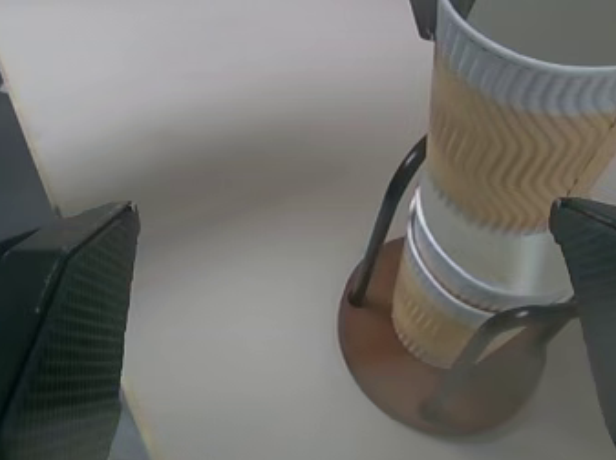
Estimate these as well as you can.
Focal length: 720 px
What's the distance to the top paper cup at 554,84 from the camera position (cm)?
17.5 cm.
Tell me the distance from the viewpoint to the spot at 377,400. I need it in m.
0.352 m.
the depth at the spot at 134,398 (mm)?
345 mm.
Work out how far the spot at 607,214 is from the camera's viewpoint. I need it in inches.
3.7 in.
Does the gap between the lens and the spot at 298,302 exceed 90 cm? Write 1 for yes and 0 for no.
0
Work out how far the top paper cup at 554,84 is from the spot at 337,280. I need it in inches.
8.7 in.
